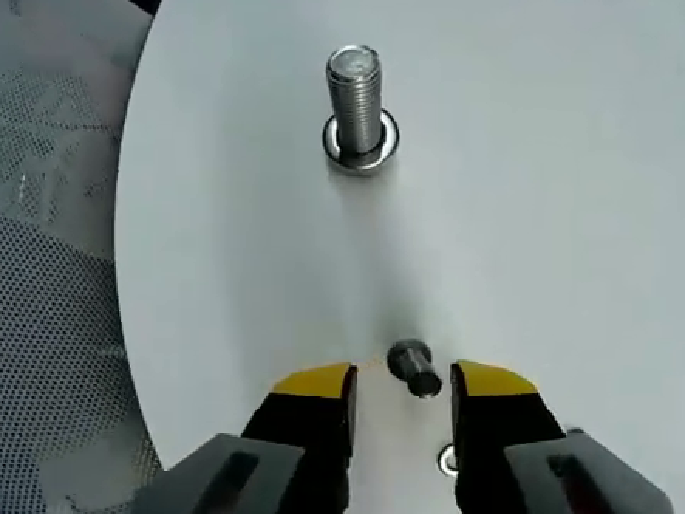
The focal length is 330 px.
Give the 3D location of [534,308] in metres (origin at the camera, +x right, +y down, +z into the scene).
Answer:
(0.093, 0.028, 0.140)

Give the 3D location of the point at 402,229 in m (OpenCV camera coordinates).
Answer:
(0.029, -0.013, 0.154)

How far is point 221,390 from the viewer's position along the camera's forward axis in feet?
0.49

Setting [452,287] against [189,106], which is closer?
[452,287]

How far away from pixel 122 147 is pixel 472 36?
0.26m

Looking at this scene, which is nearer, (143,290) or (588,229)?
(588,229)

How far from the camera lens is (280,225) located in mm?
161

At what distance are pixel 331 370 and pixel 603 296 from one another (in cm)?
14.7

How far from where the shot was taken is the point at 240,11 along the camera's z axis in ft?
0.65

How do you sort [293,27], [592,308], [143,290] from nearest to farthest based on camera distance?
[592,308], [143,290], [293,27]

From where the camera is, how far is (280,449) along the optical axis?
69mm

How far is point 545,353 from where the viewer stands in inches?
5.31

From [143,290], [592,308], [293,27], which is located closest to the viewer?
[592,308]

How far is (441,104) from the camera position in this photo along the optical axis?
16.4 centimetres

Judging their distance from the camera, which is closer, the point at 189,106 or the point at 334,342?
the point at 334,342

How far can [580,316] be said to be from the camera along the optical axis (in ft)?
0.44

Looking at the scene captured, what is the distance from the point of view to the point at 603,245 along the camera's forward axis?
139 millimetres

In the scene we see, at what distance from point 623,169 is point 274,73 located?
0.23m

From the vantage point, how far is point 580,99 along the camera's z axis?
6.11 inches

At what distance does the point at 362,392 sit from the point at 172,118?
199mm

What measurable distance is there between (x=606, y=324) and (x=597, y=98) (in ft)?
0.51

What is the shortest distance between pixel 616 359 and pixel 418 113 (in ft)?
0.59

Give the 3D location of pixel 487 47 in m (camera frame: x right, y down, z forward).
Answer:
(0.094, -0.139, 0.169)
